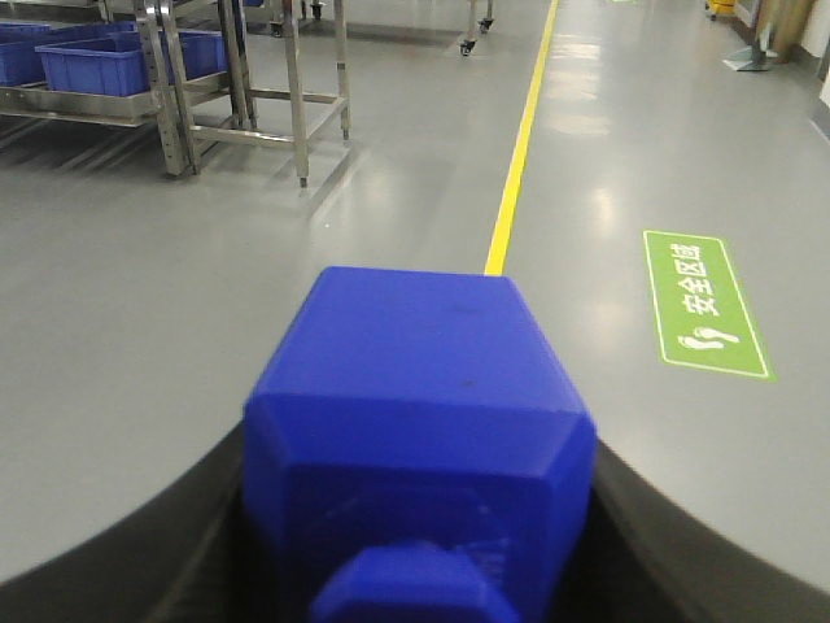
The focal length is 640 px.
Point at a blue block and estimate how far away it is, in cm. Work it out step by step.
Location: (416, 412)
Edge pixels: (246, 436), (593, 452)
Span in the image = √((593 − 246)² + (452 − 436)²) = 347 px
Physical span ≈ 4.6 cm
Distance = focal length × physical span ÷ span in the image = 640 × 4.6 ÷ 347 = 8.5 cm
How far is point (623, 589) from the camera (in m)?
0.075
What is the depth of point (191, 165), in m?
2.632
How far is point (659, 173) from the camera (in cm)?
278.3
